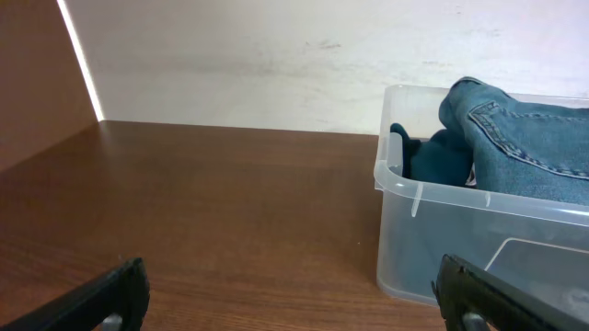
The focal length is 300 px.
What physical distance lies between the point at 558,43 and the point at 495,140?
15.64 inches

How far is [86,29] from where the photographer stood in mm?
604

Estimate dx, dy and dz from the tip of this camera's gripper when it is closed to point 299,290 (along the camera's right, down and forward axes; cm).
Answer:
(0.4, 8.7, 19.6)

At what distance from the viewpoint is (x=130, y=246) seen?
1.131 ft

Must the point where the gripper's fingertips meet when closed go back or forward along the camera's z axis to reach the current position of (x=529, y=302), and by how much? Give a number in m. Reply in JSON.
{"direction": "back", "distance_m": 0.032}

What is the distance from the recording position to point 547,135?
0.911 feet

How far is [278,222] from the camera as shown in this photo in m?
0.380

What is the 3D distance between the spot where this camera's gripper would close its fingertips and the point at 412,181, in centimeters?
14.2

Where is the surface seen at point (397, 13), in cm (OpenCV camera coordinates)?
(17.2, -26.2, 50.6)

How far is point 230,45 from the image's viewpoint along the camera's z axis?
0.576 meters

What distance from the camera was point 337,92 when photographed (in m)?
0.587

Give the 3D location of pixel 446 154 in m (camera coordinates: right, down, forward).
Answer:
(0.164, -0.014, 0.325)

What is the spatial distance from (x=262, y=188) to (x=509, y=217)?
0.315 metres

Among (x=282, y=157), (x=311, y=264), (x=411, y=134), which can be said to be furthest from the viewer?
(x=282, y=157)

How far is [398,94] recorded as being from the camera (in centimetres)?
42.9

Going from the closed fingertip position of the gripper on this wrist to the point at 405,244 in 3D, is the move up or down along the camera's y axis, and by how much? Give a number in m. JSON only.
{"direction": "down", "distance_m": 0.029}

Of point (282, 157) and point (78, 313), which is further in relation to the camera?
point (282, 157)

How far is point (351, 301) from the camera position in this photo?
0.922 feet

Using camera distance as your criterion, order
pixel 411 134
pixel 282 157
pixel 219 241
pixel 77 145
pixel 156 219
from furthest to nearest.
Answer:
pixel 77 145 > pixel 282 157 > pixel 411 134 > pixel 156 219 > pixel 219 241

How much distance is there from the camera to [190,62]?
60.3cm

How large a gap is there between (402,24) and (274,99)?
0.892ft

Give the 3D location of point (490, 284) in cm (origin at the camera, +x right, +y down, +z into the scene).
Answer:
(4.7, 2.9, 7.2)

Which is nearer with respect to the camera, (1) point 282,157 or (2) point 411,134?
(2) point 411,134

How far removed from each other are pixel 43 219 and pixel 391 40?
0.596 m

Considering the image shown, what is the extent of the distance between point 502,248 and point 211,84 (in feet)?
1.866

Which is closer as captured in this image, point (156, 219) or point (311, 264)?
point (311, 264)

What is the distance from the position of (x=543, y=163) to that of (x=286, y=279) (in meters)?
0.250
